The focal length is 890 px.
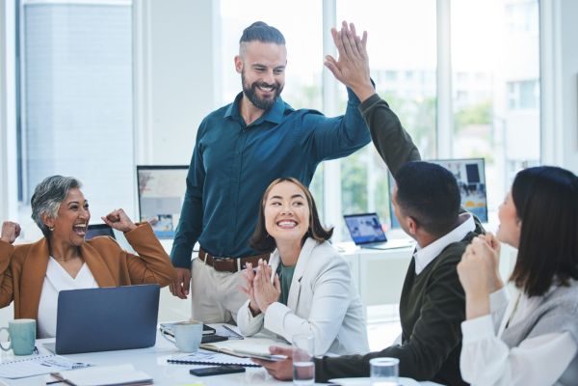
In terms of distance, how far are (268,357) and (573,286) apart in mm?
830

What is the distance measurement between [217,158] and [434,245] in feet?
4.56

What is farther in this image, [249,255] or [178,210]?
[178,210]

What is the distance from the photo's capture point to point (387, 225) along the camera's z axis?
7.18 metres

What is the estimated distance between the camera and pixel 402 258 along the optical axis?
6.09 meters

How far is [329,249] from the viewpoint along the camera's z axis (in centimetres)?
304

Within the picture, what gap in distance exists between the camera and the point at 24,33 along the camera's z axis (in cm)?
622

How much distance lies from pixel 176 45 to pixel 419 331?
4.25 meters

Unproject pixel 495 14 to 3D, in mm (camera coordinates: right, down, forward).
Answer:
(1759, -1513, 7582)

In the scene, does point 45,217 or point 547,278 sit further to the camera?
point 45,217

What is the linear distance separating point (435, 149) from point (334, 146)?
3.97 metres

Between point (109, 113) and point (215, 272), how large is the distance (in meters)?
3.03

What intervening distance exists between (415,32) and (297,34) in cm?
105

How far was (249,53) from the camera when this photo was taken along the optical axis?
367 cm

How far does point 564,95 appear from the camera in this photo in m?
7.45

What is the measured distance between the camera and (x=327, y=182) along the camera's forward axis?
7.02 m

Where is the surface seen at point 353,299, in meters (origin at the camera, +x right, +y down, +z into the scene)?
(0.21, 0.36, 2.98)

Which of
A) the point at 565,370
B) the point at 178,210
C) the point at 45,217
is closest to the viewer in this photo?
the point at 565,370

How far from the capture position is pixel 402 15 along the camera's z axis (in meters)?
7.24

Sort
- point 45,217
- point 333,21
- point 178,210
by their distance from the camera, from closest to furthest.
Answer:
point 45,217 < point 178,210 < point 333,21

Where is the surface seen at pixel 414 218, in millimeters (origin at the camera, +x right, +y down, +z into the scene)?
(359, 73, 2541)

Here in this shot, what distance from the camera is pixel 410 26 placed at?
727 centimetres

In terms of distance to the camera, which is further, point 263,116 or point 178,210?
point 178,210
